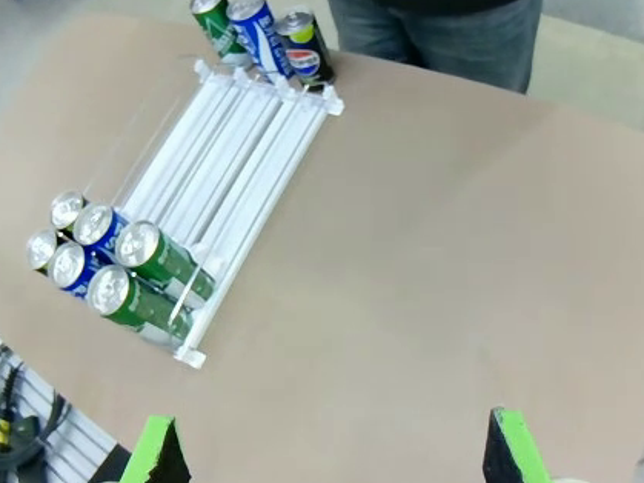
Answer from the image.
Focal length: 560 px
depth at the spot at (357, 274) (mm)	610
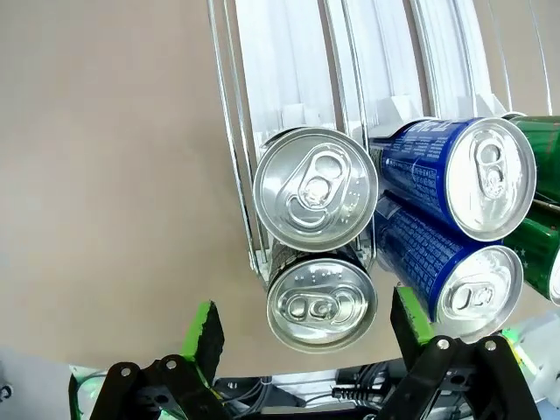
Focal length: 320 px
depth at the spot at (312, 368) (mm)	301
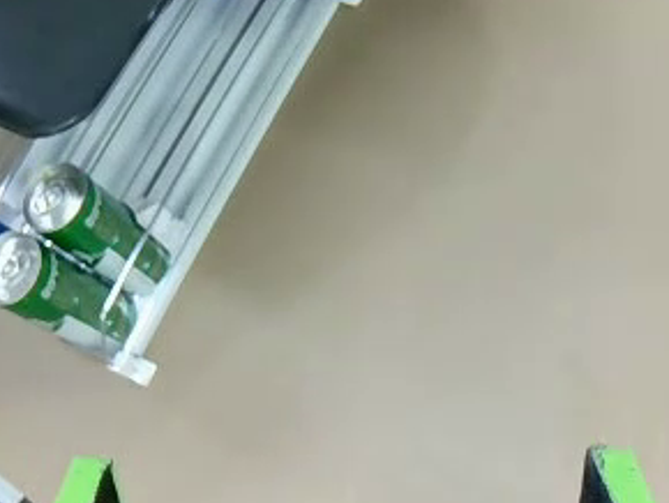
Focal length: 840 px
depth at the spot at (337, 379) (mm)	585
